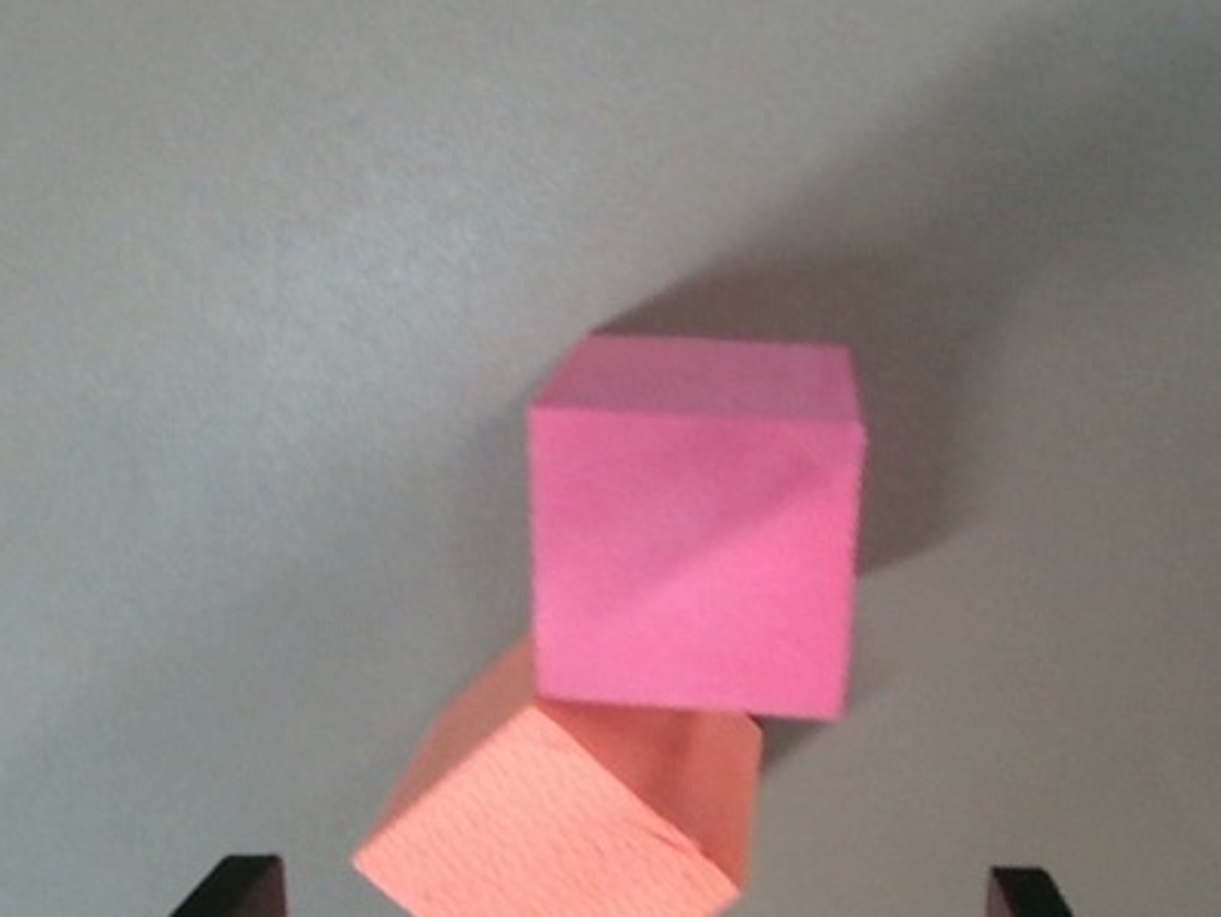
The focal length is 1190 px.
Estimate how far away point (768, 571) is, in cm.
22.1
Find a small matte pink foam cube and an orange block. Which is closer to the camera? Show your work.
Small matte pink foam cube: at (697, 464), depth: about 21.4 cm
Orange block: at (562, 835), depth: about 24.3 cm
Depths: 21.4 < 24.3
Answer: small matte pink foam cube
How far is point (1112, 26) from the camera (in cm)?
23.7
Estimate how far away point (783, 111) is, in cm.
24.8
